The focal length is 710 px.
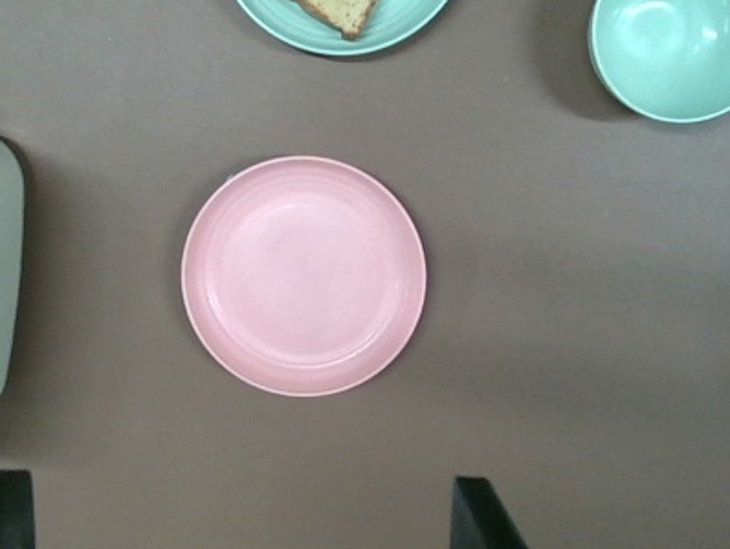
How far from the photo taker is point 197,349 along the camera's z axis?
60.4 cm

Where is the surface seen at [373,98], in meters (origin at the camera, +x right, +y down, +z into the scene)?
(0.006, -0.142, 0.572)

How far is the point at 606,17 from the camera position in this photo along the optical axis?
544mm

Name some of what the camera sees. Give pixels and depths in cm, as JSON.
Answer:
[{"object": "green bowl", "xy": [688, 24], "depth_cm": 56.0}, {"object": "pink plate", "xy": [303, 276], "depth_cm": 59.5}]

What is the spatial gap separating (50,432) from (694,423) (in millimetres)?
556

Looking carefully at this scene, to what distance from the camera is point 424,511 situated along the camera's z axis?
640mm

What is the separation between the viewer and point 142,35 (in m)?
0.552

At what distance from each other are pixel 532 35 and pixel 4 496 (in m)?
0.534

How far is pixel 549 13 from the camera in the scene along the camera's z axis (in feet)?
1.860

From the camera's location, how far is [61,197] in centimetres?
57.2

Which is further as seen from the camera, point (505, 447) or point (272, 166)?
point (505, 447)

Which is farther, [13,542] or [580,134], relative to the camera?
[580,134]

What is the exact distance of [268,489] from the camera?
0.630 m

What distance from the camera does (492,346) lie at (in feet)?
2.018

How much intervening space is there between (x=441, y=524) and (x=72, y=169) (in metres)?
0.441

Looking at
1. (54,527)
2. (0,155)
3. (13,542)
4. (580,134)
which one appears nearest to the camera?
(13,542)

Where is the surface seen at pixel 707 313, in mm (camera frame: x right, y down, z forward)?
(279, 31, 617)

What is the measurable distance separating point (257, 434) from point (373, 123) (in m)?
0.283
